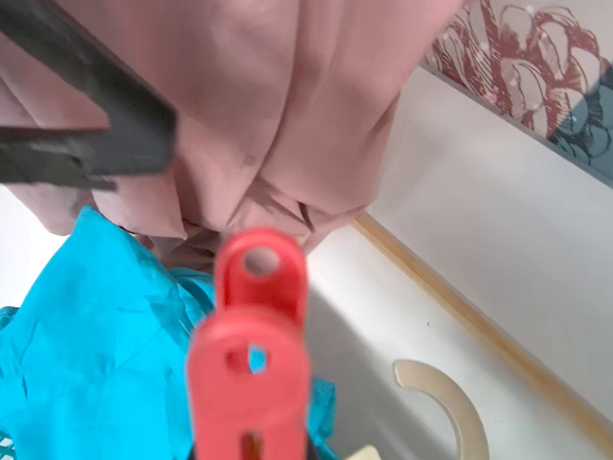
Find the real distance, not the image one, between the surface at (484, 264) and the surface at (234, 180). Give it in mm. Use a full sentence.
A straight line from the surface at (484, 264) to the surface at (234, 180) would be 272 millimetres long.
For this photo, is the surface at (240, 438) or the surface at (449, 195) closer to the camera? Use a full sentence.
Checking the surface at (240, 438) against the surface at (449, 195), the one with less depth is the surface at (240, 438).
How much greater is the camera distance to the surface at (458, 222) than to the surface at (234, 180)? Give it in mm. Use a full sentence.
Relative to the surface at (234, 180), the surface at (458, 222) is further back by 122 millimetres.
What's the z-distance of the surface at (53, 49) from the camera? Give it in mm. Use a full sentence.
In camera coordinates, the surface at (53, 49) has a depth of 71 millimetres.
